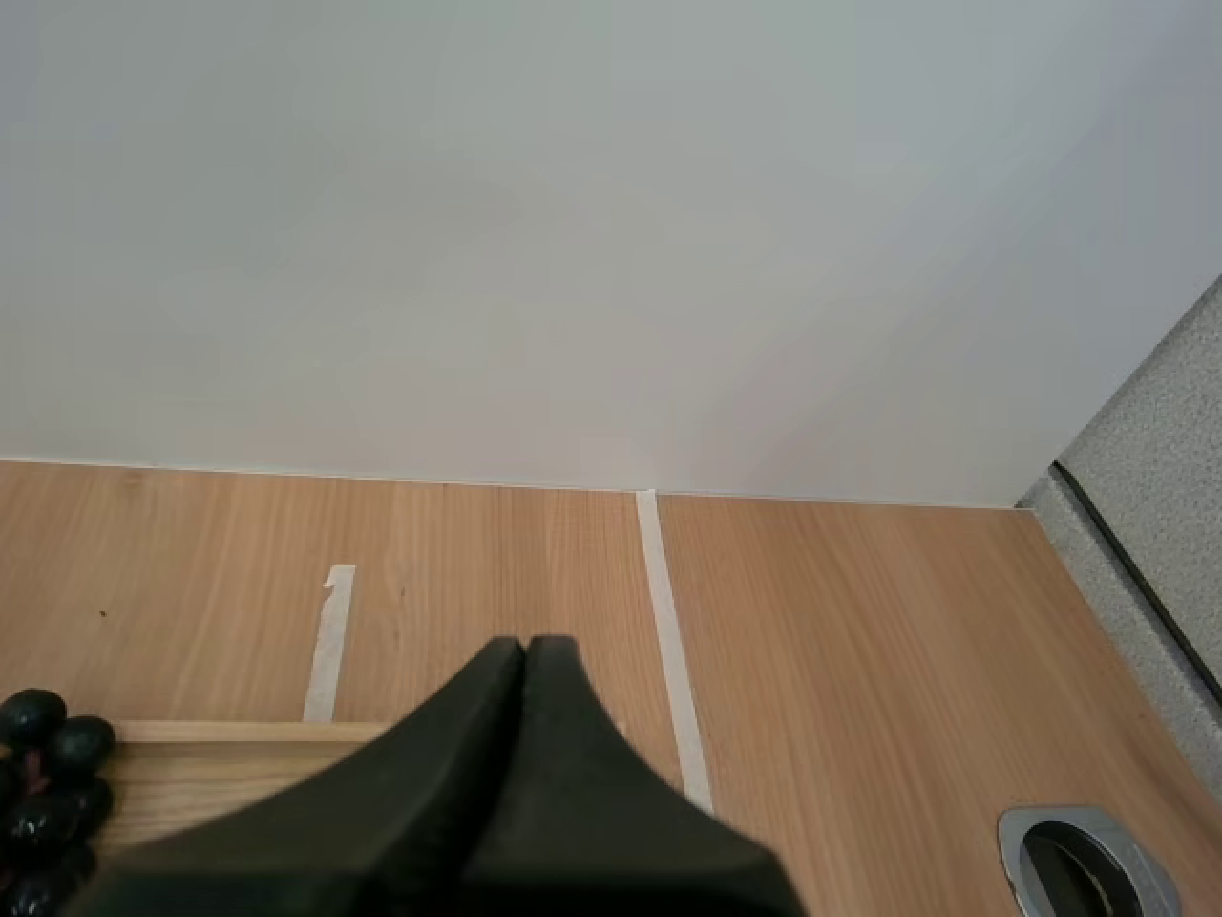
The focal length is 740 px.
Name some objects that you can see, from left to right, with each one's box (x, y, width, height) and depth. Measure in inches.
black grape bunch: [0, 688, 115, 229], 9.5 in
wooden tray: [95, 720, 291, 136], 11.1 in

